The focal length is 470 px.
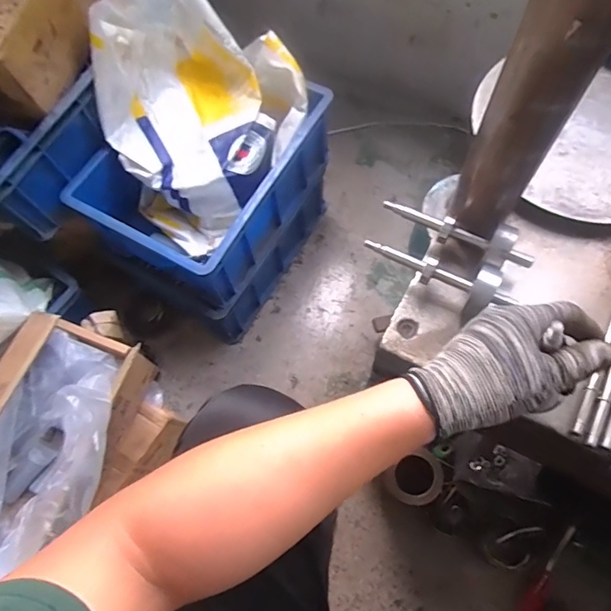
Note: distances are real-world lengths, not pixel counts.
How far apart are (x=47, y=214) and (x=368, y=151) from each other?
0.687m

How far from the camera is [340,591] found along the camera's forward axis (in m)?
0.767

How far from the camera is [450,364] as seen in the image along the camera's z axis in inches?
13.91

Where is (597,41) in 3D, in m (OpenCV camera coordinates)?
(0.191, -0.172, 0.318)

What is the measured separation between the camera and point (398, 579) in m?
0.769

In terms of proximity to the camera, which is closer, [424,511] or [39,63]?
[39,63]

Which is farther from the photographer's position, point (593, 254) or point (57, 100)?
point (57, 100)

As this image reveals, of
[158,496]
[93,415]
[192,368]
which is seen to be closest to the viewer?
[158,496]

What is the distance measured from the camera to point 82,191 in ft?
2.595

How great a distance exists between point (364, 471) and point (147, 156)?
0.674 m

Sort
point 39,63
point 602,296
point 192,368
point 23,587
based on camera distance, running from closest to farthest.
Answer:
point 23,587, point 602,296, point 39,63, point 192,368

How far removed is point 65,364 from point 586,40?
717 mm

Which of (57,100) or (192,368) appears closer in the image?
(57,100)

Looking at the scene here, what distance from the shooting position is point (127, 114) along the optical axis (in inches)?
31.44

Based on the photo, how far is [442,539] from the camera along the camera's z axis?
77.3 cm

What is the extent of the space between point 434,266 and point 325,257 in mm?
561

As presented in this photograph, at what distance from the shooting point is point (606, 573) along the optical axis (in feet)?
2.485

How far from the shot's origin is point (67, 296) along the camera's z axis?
86.7 cm

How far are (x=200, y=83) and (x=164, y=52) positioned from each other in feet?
0.226

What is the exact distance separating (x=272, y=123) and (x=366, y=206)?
0.309 meters

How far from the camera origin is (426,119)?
1152 mm

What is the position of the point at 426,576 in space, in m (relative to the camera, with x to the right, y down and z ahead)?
(0.204, 0.459, 0.765)

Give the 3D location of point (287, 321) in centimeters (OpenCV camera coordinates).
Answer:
(-3.6, 3.4, 96.6)
